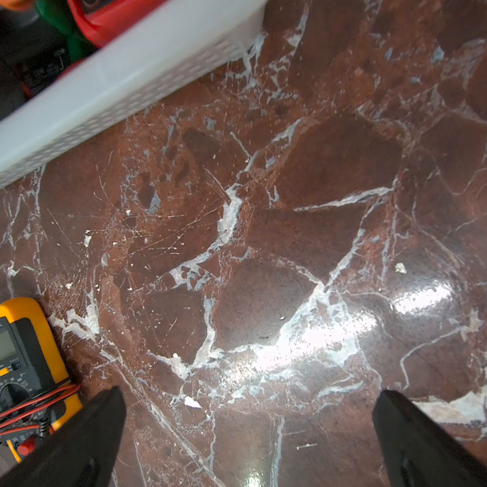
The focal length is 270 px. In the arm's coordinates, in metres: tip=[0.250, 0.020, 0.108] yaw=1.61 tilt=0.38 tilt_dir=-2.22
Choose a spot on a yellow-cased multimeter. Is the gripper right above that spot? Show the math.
Yellow-cased multimeter: pixel (11, 356)
Spot straight below the gripper: (292, 287)
Offset right in the image ≈ -0.245 m
Offset up in the image ≈ -0.078 m
Image right, in the arm's axes = (cos(yaw), sin(yaw)) = (cos(1.61), sin(1.61)) = (-0.039, 0.999)
Image up, in the arm's axes = (-sin(yaw), cos(yaw)) = (-0.999, -0.039)
Move = offset right × image right + offset up × image up = -0.245 × (-0.039, 0.999) + (-0.078) × (-0.999, -0.039) = (0.087, -0.242) m
Goal = tip + move = (0.250, 0.020) + (0.087, -0.242) = (0.337, -0.222) m
Length of the move = √(0.087² + (-0.242)²) = 0.257 m
Lined up (within 0.02 m)? 0.257 ≥ 0.02, so no
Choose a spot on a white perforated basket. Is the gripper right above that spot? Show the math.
White perforated basket: pixel (195, 34)
Spot straight below the gripper: (292, 287)
Offset right in the image ≈ -0.015 m
Offset up in the image ≈ 0.106 m
Image right, in the arm's axes = (cos(yaw), sin(yaw)) = (cos(1.61), sin(1.61)) = (-0.039, 0.999)
Image up, in the arm's axes = (-sin(yaw), cos(yaw)) = (-0.999, -0.039)
Move = offset right × image right + offset up × image up = -0.015 × (-0.039, 0.999) + 0.106 × (-0.999, -0.039) = (-0.105, -0.019) m
Goal = tip + move = (0.250, 0.020) + (-0.105, -0.019) = (0.145, 0.001) m
Length of the move = √((-0.105)² + (-0.019)²) = 0.107 m
Lined up (within 0.02 m)? 0.107 ≥ 0.02, so no
